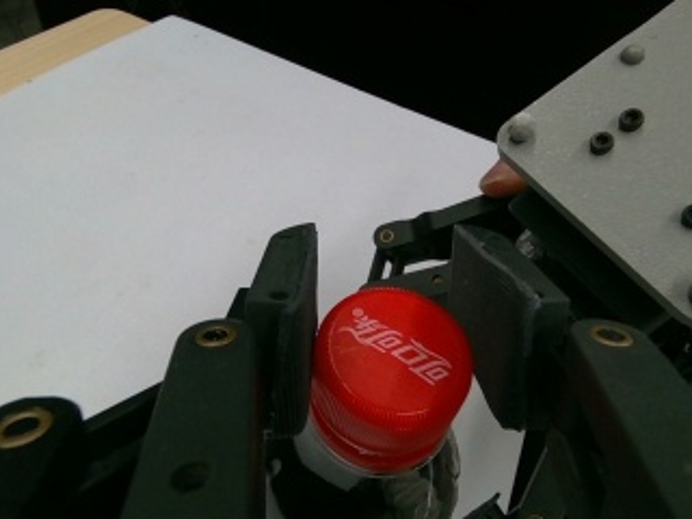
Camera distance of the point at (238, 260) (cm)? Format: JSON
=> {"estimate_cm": 34.0}
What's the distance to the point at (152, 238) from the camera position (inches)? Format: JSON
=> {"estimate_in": 13.3}
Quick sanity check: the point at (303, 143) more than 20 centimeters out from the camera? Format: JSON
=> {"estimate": true}
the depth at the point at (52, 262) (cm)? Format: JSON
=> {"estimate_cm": 31.2}
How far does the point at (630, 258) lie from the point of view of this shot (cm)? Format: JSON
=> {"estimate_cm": 9.6}
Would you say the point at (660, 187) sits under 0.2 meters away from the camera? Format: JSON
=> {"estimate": true}
